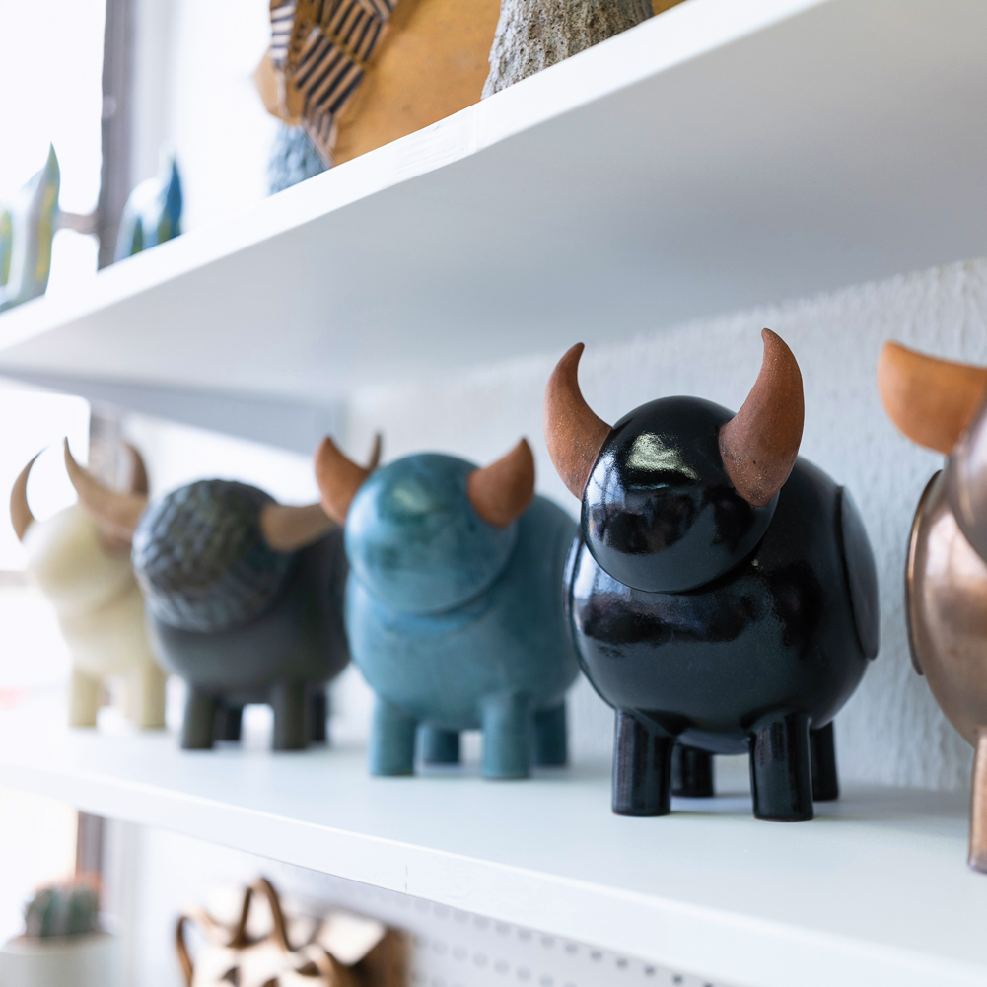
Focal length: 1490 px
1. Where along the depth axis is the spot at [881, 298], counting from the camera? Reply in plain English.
0.820 m, roughly.
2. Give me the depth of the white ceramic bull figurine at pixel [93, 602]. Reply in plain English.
The camera is 1.029 m from the white ceramic bull figurine at pixel [93, 602].
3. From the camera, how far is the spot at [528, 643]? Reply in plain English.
Roughly 0.789 m from the viewpoint.
